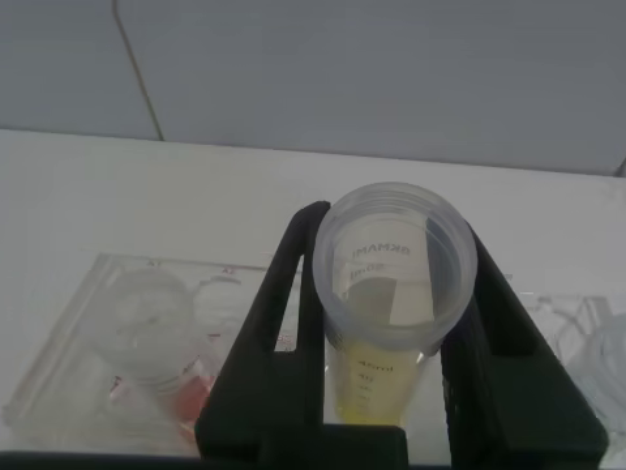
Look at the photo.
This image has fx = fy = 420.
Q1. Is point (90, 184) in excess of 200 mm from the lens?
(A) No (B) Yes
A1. B

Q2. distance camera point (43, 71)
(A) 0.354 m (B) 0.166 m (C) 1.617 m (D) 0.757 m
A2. A

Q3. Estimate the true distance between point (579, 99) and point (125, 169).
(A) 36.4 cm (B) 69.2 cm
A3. A

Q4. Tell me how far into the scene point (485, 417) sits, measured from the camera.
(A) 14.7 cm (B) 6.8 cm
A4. B

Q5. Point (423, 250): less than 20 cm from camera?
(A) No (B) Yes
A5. B

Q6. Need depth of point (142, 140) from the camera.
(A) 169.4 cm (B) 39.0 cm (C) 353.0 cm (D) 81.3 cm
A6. B

